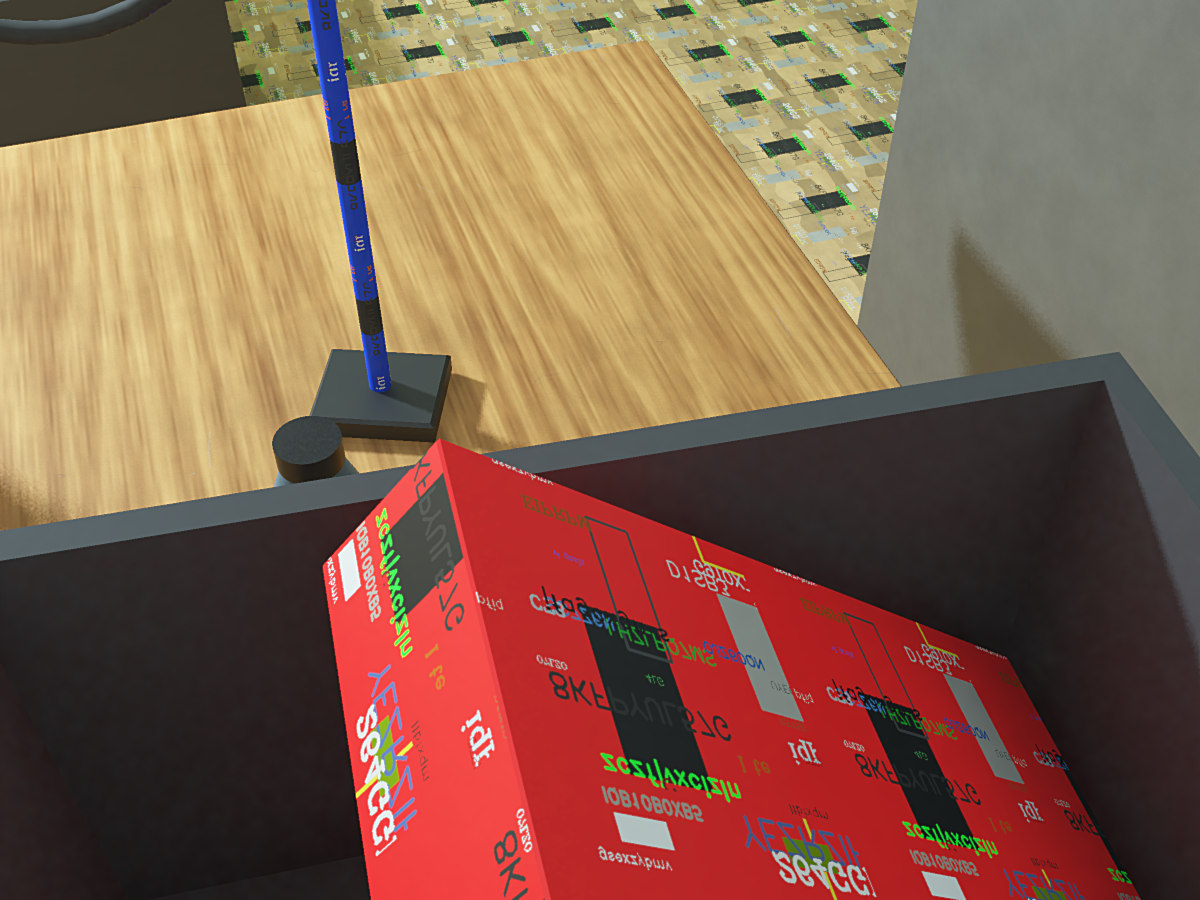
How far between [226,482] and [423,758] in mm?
446

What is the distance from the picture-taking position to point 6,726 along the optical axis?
422 mm

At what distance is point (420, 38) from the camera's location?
109.02 inches

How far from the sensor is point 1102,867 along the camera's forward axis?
17.47 inches

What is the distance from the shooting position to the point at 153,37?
2051mm

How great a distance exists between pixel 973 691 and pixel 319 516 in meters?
0.24

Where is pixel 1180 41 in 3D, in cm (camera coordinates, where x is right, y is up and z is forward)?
(37.2, 26.2, 84.8)

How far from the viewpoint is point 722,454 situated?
435mm

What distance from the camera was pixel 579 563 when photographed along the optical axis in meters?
0.35

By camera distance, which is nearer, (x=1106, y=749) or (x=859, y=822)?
(x=859, y=822)

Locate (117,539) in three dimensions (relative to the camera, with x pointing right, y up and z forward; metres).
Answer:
(-0.146, -0.027, 0.401)

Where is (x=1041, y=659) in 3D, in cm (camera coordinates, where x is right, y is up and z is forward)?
(17.7, -8.4, 53.1)

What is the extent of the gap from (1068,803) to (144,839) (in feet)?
1.14

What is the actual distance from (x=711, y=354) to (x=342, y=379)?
0.22 meters

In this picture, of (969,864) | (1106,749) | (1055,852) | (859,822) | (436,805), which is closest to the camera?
(436,805)

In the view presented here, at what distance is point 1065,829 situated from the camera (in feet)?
1.46

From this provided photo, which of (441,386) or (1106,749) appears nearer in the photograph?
(1106,749)

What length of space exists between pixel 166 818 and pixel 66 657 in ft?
0.35

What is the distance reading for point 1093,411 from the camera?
0.46 metres

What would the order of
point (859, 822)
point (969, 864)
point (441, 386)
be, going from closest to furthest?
point (859, 822) → point (969, 864) → point (441, 386)

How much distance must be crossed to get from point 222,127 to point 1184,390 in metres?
0.71

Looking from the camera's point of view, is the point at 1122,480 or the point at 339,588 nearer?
the point at 339,588

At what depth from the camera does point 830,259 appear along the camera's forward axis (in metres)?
2.25
